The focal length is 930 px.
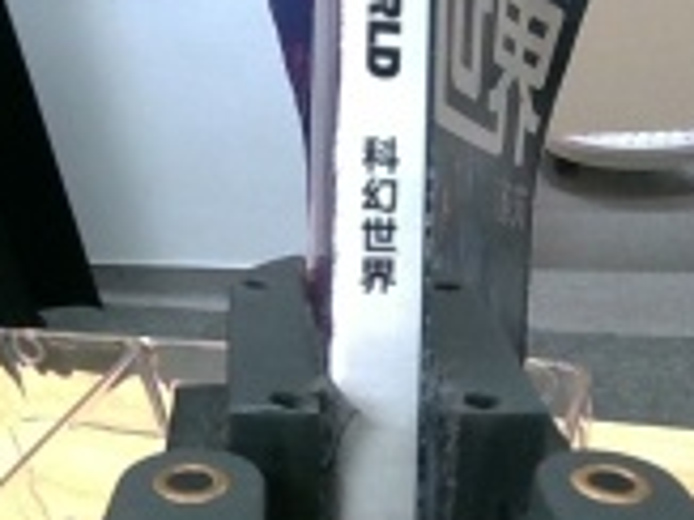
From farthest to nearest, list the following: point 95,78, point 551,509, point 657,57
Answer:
point 95,78 → point 657,57 → point 551,509

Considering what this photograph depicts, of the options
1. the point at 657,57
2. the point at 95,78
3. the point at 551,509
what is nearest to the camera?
the point at 551,509

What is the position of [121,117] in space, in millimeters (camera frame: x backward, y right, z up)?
(-1853, -461, 290)

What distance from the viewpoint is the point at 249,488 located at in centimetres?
7.0

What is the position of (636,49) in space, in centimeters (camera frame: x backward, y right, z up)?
(-139.9, 41.8, 30.8)

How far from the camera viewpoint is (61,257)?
173.5 centimetres

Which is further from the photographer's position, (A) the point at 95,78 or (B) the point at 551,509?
(A) the point at 95,78

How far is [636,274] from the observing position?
1.727 m

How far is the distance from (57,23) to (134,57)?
0.573 feet

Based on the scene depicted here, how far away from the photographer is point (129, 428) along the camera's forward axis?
1.139 ft

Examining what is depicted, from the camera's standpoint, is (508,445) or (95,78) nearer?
(508,445)

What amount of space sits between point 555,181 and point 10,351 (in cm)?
186.9

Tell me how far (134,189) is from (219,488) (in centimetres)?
192.8

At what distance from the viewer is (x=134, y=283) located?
6.245 feet

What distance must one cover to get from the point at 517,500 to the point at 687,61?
4.660ft

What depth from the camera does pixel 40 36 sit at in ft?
5.932

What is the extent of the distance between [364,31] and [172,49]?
1.739 meters

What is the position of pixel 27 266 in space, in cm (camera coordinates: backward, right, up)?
(-173.9, -61.8, -1.2)

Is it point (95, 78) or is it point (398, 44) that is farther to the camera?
point (95, 78)

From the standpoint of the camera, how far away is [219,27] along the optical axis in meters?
1.689

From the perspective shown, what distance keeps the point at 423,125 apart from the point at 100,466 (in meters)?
0.306

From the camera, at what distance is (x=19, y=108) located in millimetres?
1591

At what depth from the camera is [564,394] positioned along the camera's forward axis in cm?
27.8
